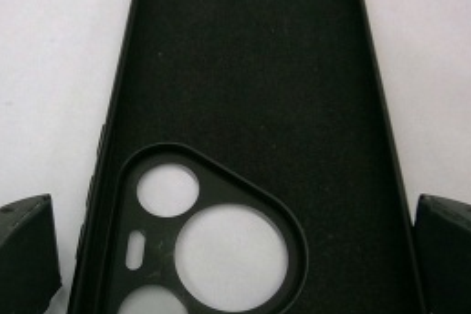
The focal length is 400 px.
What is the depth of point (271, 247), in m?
0.105
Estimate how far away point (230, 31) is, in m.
0.140
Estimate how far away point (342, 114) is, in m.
0.122
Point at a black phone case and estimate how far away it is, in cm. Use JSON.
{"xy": [247, 101], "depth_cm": 12.6}
